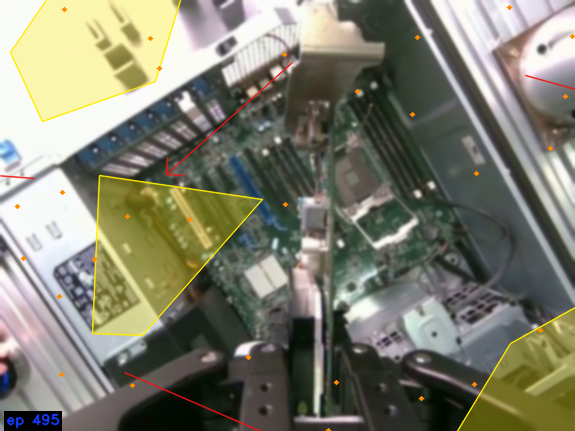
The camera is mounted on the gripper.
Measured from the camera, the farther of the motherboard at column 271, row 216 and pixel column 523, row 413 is the motherboard at column 271, row 216.
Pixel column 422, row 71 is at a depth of 342 millimeters.
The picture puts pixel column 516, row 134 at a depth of 489 millimeters.
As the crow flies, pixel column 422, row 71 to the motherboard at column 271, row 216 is 228 millimeters.
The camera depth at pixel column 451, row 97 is 318 millimeters.
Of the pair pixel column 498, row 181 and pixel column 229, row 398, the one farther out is pixel column 498, row 181.
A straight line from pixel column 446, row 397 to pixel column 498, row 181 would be 288 millimeters long.
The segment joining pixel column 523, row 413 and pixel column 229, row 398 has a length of 71 millimeters.
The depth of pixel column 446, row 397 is 94 millimeters.
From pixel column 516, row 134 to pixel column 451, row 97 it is 242 millimeters.
